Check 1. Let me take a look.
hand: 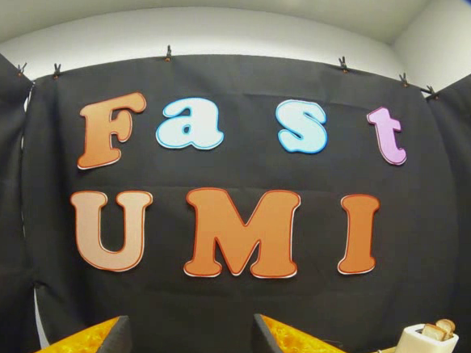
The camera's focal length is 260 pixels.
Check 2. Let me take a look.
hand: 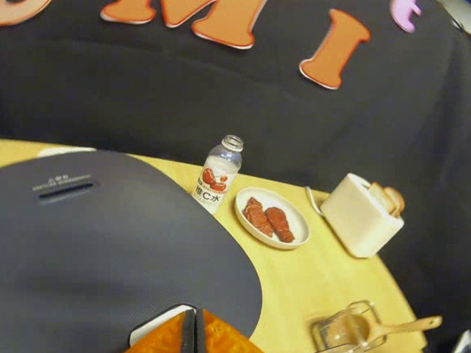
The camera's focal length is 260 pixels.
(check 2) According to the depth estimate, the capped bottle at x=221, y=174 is 429 mm from the camera.
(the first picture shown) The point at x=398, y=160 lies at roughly 880 mm from the camera.
